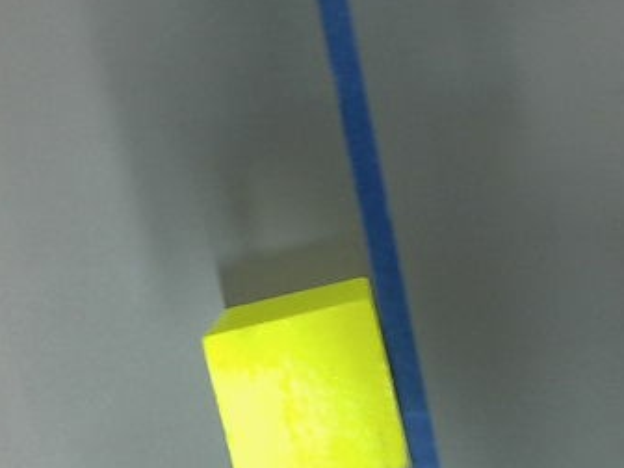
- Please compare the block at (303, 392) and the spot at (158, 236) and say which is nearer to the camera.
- The closer one is the block at (303, 392).
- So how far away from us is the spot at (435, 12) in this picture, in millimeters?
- It's roughly 287 mm from the lens.
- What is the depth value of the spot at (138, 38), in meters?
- The camera is 0.291 m from the spot at (138, 38).
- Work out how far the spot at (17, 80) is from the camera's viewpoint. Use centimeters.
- That's 29.4 cm.
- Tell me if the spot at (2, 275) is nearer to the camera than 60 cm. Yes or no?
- Yes
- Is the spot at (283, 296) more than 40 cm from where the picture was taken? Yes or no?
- No
